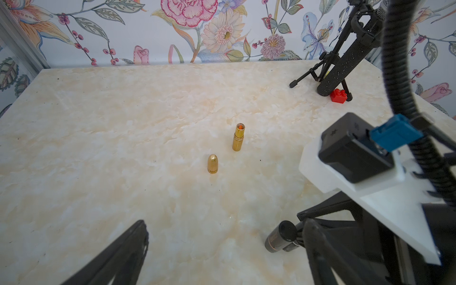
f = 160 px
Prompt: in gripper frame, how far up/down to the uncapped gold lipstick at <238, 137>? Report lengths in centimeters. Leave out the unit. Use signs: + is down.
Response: +4.4

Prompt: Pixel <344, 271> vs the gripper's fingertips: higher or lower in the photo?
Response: lower

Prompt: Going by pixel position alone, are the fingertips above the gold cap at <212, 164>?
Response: no

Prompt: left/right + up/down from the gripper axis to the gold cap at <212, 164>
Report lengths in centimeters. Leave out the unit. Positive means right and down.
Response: -2.3, +7.1

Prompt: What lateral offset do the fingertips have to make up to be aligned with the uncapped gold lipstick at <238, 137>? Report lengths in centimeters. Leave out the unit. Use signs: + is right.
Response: +2.4

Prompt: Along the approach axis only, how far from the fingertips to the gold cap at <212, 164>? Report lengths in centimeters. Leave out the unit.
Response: 16.2

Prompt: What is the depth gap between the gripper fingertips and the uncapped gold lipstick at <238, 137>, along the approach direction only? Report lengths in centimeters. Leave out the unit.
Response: 20.2

